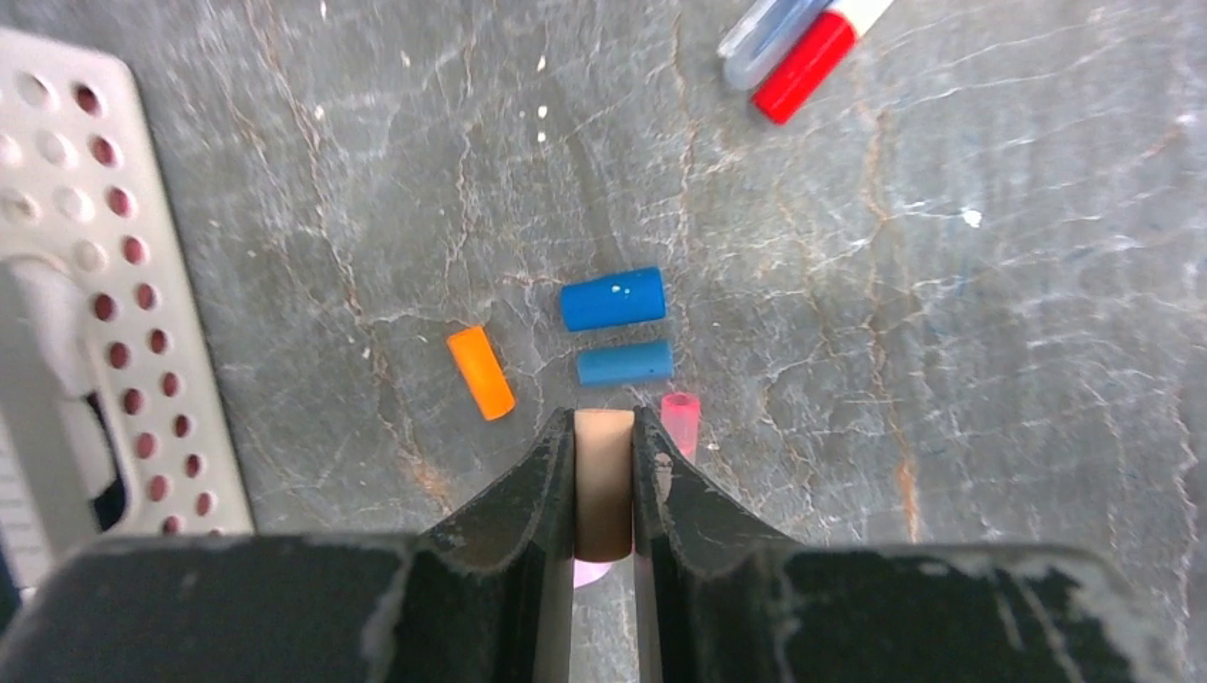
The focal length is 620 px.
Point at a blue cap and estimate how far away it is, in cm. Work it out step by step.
Location: (618, 299)
Edge pixels: (561, 307), (662, 292)
Size in the image = √((662 − 561)² + (307 − 292)²) = 102 px
Actual size ≈ 3.2 cm
Depth = focal length × actual size ÷ size in the image = 620 × 3.2 ÷ 102 = 19.5 cm
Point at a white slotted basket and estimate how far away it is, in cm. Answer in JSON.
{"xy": [86, 216], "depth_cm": 17.3}
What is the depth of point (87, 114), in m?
0.177
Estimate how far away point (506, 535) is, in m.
0.076
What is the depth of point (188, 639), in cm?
3.2
